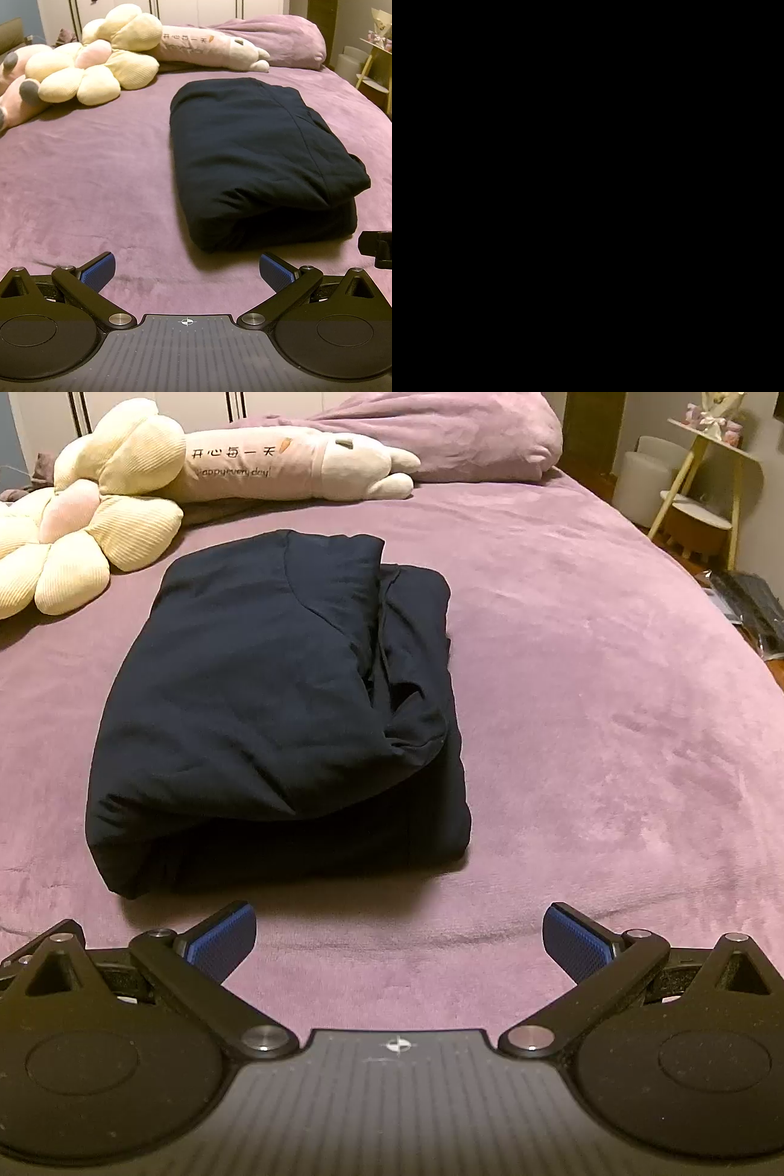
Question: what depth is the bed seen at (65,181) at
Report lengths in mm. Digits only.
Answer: 393

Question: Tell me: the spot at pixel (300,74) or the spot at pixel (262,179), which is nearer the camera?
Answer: spot at pixel (262,179)

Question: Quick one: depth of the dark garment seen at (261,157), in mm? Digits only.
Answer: 239

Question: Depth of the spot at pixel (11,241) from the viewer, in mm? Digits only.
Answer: 297

